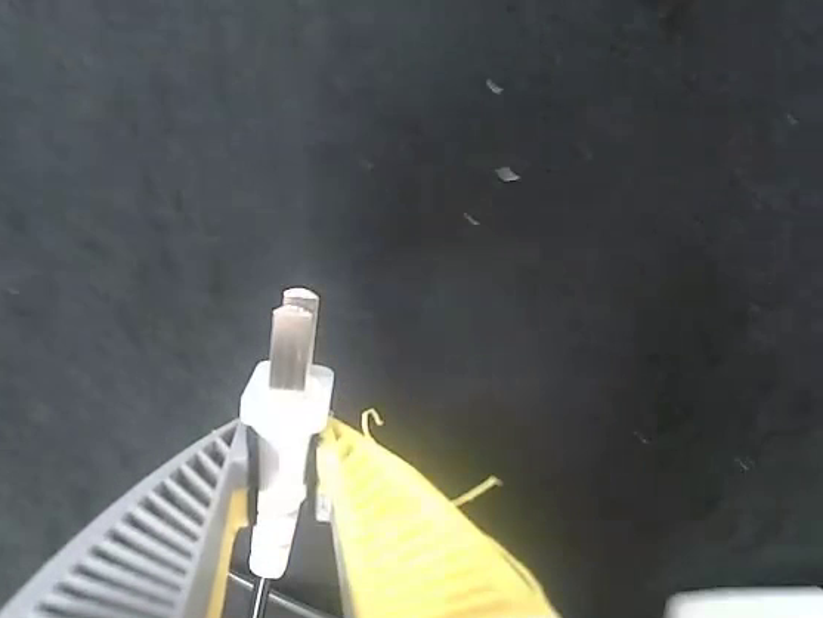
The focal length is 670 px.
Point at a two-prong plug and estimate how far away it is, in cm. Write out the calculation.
Position in the image: (288, 401)
Endpoints: (240, 421), (310, 440)
Size in pixels = sqrt((310 - 240)^2 + (440 - 421)^2) = 73 px
Real size: about 1.3 cm
Depth = focal length * real size / size in pixels = 670 * 1.3 / 73 = 11.9 cm
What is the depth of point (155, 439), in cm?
17.2
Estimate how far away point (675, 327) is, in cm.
16.6
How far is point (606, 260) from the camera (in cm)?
16.1
